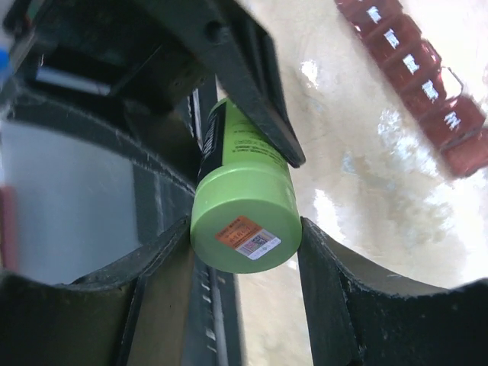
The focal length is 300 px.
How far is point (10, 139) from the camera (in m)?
0.60
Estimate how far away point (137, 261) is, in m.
0.09
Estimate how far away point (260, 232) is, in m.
0.13
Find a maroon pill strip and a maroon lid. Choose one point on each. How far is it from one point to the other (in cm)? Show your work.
Maroon pill strip: at (450, 117), depth ≈ 23.1 cm
Maroon lid: at (407, 72), depth ≈ 24.7 cm
Gap in the image plane ≈ 4.9 cm
Depth gap = 24.7 - 23.1 = 1.6 cm
Total distance = √(gap in the image plane² + depth gap²) = √(4.9² + 1.6²) = 5.2 cm
